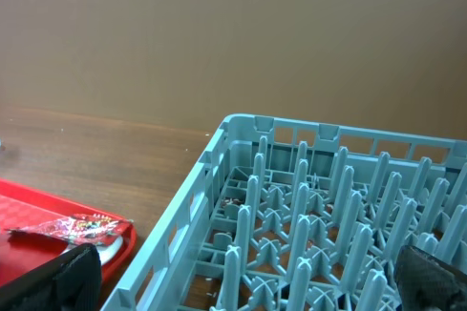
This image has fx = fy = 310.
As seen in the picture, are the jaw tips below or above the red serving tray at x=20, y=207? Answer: below
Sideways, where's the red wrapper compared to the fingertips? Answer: 7.3 in to the left
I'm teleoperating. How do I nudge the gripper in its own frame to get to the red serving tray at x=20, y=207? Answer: 11.3 in to the left; 6.3 in down; 9.6 in forward
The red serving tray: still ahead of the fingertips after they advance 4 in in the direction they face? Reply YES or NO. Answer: YES
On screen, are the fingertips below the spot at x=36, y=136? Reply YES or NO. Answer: YES
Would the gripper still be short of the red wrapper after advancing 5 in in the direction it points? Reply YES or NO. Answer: YES
